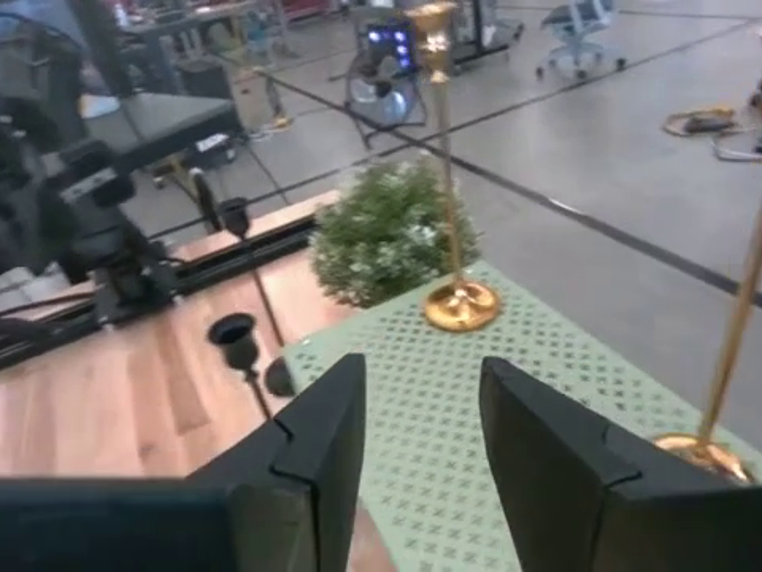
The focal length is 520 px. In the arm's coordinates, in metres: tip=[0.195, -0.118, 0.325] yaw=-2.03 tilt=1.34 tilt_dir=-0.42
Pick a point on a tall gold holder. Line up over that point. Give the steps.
Tall gold holder: pixel (461, 304)
Going straight down, the gripper lands: below the picture
Offset right in the picture ≈ 0.033 m
Offset up in the picture ≈ 0.278 m
Picture right, in the arm's axes = (cos(yaw), sin(yaw)) = (cos(-2.03), sin(-2.03)) = (-0.443, -0.896)
Picture up, in the arm's axes = (-sin(yaw), cos(yaw)) = (0.896, -0.443)
Move = offset right · picture right + offset up · picture up = 0.033 · (-0.443, -0.896) + 0.278 · (0.896, -0.443) = (0.234, -0.153) m
New position = tip + move = (0.195, -0.118) + (0.234, -0.153) = (0.429, -0.271) m
Distance to move = √(0.234² + (-0.153)²) = 0.280 m
Lined up to begin with (within 0.02 m)? 0.280 ≥ 0.02, so no
